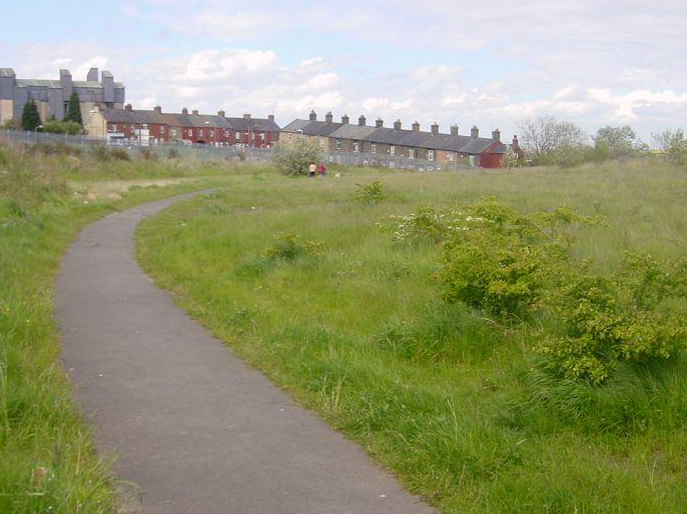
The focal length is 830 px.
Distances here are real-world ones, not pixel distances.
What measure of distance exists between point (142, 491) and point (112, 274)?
9129 mm

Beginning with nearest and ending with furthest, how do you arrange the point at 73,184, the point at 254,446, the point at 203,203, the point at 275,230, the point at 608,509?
the point at 608,509, the point at 254,446, the point at 275,230, the point at 203,203, the point at 73,184

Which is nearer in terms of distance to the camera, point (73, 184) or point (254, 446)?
point (254, 446)

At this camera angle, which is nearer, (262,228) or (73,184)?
(262,228)

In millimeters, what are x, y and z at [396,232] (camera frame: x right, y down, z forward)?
(868, -406, 13804)

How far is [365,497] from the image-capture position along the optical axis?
5.19 m

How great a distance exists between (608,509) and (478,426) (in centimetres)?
123

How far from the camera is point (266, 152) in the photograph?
2896 inches

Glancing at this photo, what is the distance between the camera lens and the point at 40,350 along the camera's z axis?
8.15 m

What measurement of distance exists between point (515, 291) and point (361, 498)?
3419 mm

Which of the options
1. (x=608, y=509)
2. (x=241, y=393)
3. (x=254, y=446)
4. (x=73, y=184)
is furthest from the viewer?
(x=73, y=184)

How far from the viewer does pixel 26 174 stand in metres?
24.8

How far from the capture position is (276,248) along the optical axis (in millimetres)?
13079

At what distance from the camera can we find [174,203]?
28.5 meters

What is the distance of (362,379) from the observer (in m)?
7.14

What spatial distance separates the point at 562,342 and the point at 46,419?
388cm

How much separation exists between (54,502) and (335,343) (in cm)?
444

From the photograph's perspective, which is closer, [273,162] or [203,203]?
[203,203]

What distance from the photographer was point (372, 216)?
17669mm

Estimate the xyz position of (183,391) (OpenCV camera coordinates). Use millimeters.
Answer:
(-1409, 1188, 7332)

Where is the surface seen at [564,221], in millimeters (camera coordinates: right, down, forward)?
(3492, -563, 13275)

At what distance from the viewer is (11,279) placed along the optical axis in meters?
11.1

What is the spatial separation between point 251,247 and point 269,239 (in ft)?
2.19
